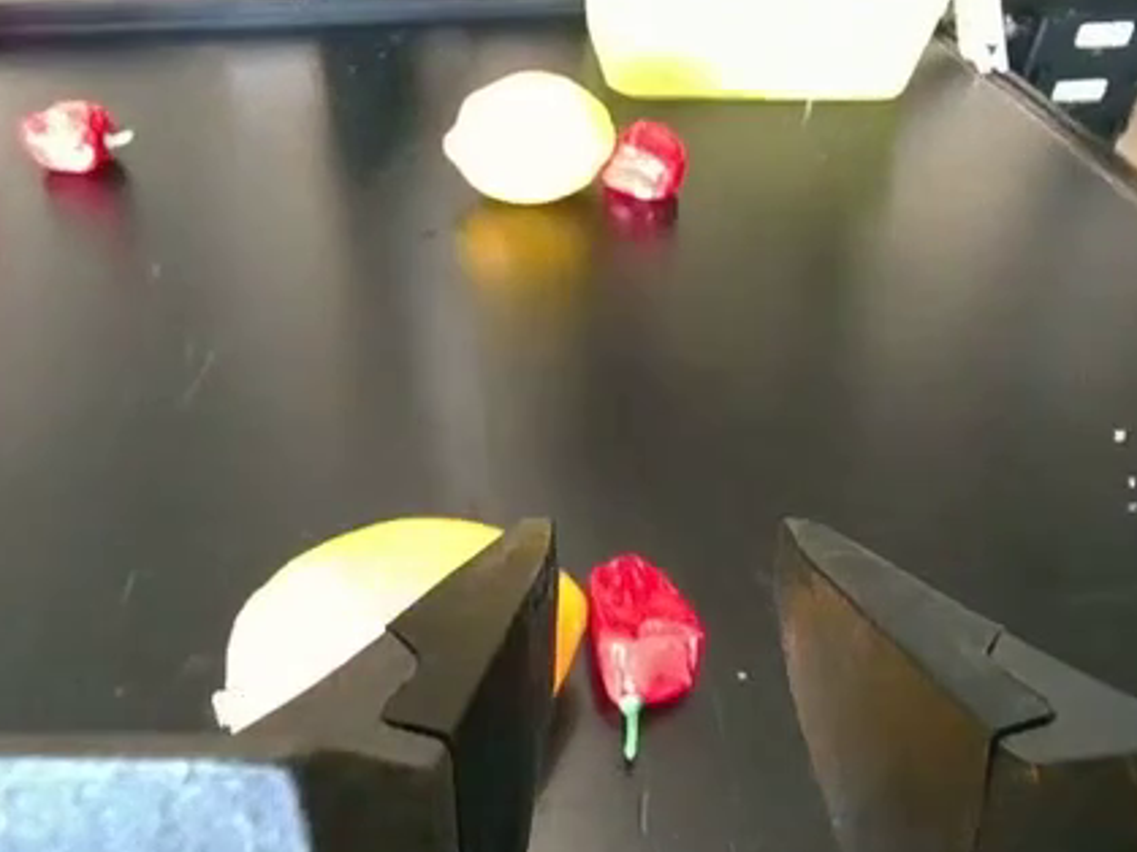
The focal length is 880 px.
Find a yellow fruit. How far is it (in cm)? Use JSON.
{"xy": [527, 145], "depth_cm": 36.4}
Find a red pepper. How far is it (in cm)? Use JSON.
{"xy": [649, 636], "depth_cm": 21.1}
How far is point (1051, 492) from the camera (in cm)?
28.3
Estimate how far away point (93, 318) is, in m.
0.317
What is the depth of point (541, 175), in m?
0.371
